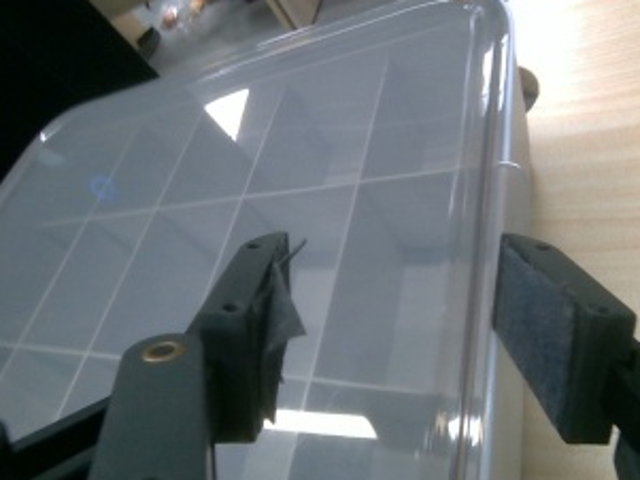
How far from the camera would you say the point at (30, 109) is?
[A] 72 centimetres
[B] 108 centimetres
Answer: [B] 108 centimetres
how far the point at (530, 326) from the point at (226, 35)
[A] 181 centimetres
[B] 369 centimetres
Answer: [A] 181 centimetres
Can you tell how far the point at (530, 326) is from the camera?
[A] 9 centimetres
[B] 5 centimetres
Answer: [A] 9 centimetres
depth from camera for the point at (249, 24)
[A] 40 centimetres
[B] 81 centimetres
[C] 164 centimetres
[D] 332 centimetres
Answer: [C] 164 centimetres
